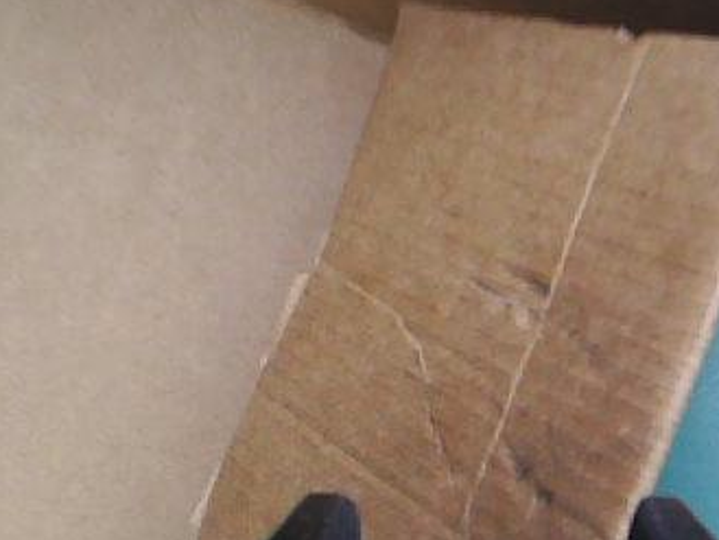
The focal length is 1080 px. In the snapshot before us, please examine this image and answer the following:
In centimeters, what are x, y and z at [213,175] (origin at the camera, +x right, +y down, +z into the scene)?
(-4.0, -2.6, 30.4)

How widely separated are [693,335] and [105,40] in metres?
0.222

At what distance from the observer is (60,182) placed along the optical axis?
0.315 meters

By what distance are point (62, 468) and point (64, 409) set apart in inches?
0.62

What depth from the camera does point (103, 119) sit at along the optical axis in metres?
0.314

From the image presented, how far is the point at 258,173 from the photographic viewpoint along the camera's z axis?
0.985 feet

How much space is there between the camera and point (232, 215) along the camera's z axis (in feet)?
0.986

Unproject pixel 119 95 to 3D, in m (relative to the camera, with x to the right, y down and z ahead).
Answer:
(-0.067, -0.049, 0.314)

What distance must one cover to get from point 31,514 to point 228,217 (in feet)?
0.312

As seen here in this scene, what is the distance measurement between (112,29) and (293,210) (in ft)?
0.250

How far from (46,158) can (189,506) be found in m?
0.106

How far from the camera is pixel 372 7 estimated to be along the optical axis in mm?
281

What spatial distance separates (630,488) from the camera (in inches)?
5.76

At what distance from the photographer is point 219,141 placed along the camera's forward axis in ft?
0.999

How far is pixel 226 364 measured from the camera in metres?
0.295

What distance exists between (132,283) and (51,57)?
0.232 feet

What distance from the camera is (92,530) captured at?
0.972ft

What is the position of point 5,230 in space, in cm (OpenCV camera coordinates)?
(-9.8, -1.1, 31.7)
